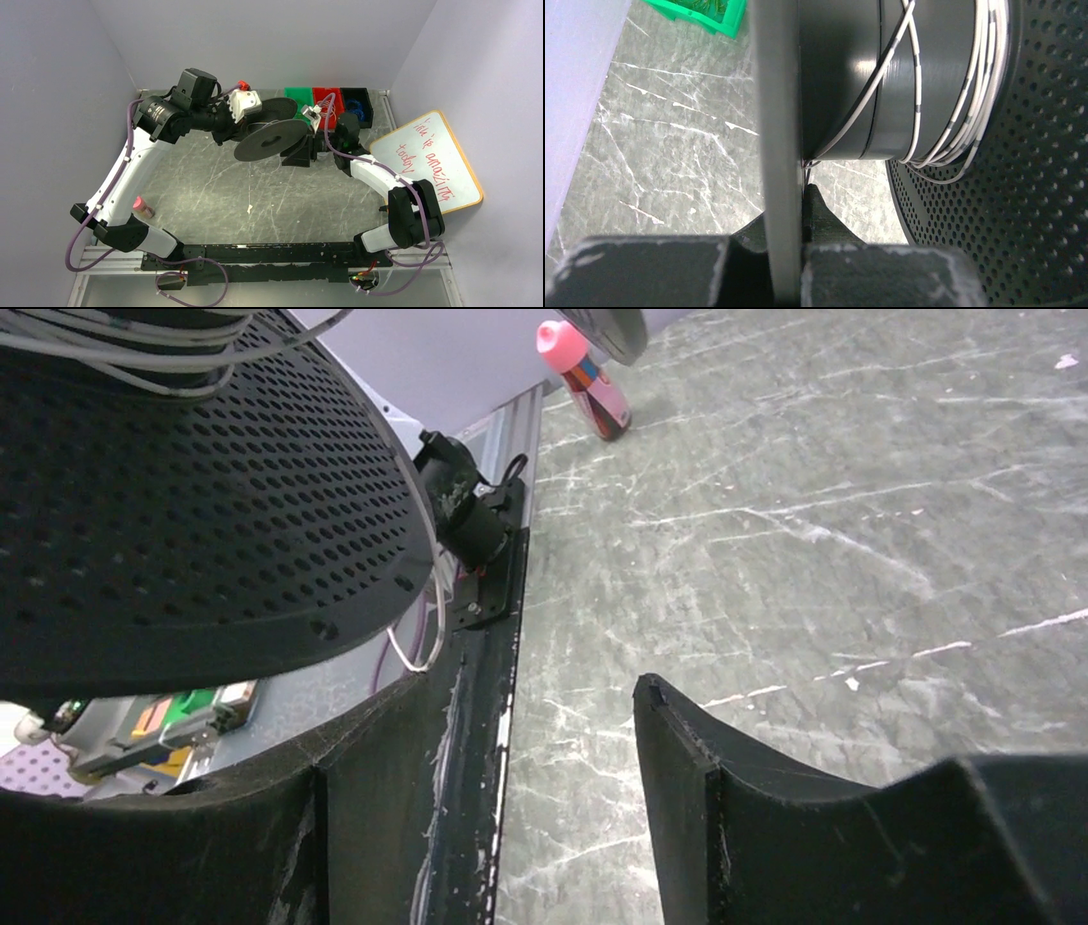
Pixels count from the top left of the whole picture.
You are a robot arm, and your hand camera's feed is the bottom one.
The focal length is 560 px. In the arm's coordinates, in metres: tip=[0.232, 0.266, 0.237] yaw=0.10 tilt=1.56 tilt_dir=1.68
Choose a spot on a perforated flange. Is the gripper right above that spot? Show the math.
Perforated flange: at (194, 503)
Spot straight below the gripper: (533, 684)
Gap right in the image ≈ -0.001 m
Gap up in the image ≈ -0.014 m (as if seen from straight overhead; perspective puts the point's pixel above the landing spot)
Image right, in the arm's axes = (cos(yaw), sin(yaw)) = (cos(0.10), sin(0.10)) = (0.995, 0.100)
Image up, in the arm's axes = (-sin(yaw), cos(yaw)) = (-0.100, 0.995)
Move = gap right · image right + gap up · image up = -0.001 · (0.995, 0.100) + (-0.014) · (-0.100, 0.995) = (0.000, -0.014) m
Target = tip + move = (0.232, 0.266) + (0.000, -0.014) = (0.232, 0.252) m
Length of the move = √(0.000² + (-0.014)²) = 0.014 m
Lined up (within 0.02 m)? 0.014 < 0.02, so yes
